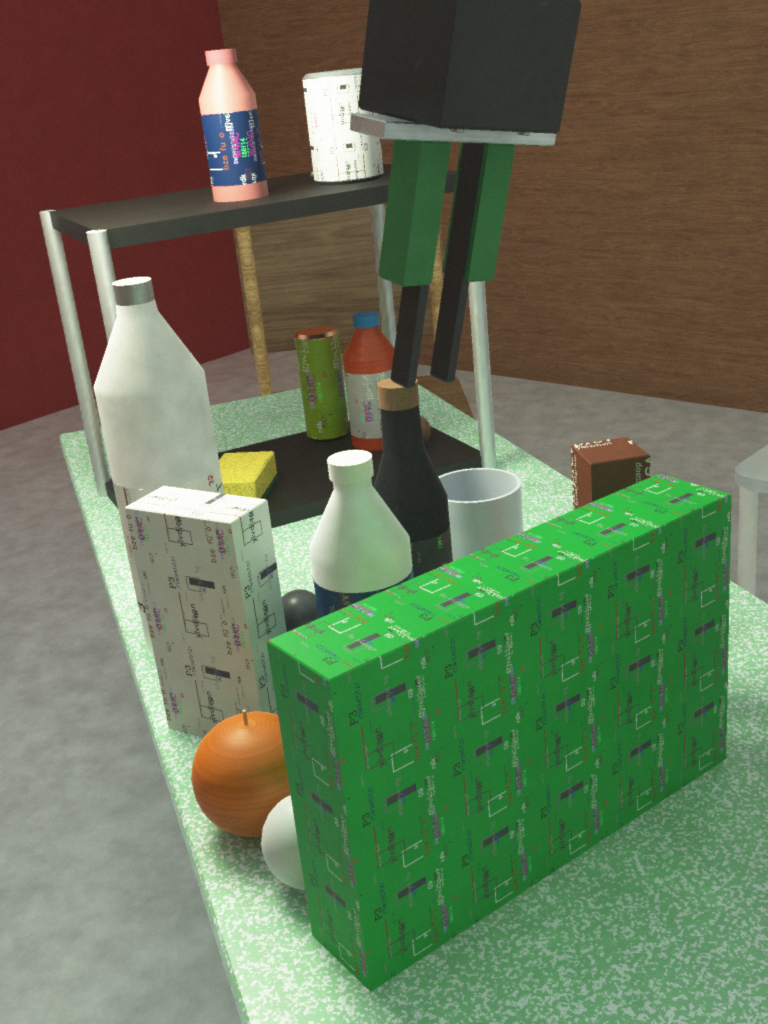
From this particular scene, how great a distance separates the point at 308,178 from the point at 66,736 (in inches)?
49.34

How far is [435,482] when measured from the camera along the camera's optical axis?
855mm

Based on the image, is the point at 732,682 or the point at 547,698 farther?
the point at 732,682

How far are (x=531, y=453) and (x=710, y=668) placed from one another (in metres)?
2.571

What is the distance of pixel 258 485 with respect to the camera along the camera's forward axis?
121.4 cm

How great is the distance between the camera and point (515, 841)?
0.644m

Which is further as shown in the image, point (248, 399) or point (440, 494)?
point (248, 399)

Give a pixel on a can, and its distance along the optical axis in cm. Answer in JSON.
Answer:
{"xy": [322, 383], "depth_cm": 136.6}

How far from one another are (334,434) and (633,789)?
771 millimetres

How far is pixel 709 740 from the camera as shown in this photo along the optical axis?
2.426ft

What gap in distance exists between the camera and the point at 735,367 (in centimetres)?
340.8

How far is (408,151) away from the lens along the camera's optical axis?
1.346 ft

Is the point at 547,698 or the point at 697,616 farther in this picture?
the point at 697,616

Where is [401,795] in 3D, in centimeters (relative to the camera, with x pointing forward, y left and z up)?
(57.8, -0.9, -14.4)

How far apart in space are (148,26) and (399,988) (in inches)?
163.83

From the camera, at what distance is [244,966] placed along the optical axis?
62.9 cm

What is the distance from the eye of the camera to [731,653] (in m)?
0.882

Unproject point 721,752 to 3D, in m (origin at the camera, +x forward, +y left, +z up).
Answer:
(0.752, -0.223, -0.159)
